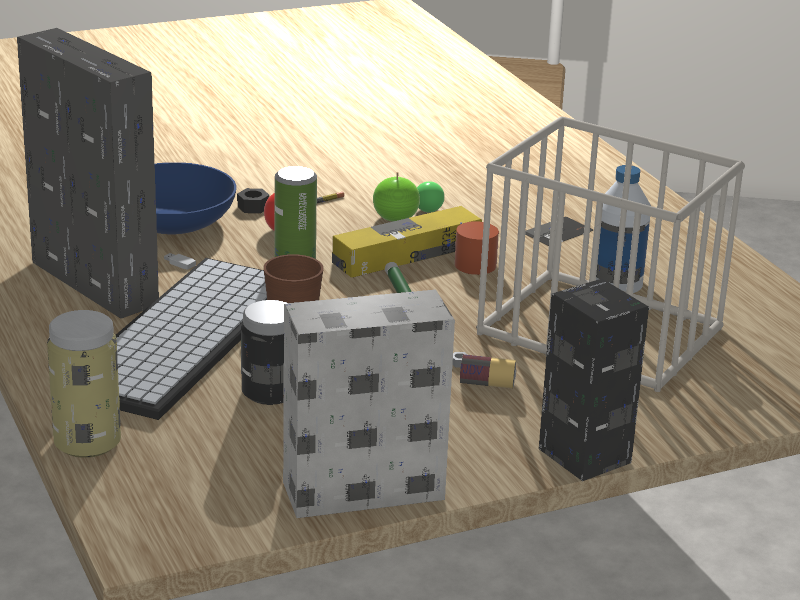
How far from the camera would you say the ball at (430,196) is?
around 2.40 meters
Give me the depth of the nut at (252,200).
around 2.40 meters
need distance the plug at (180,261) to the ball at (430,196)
around 0.37 meters
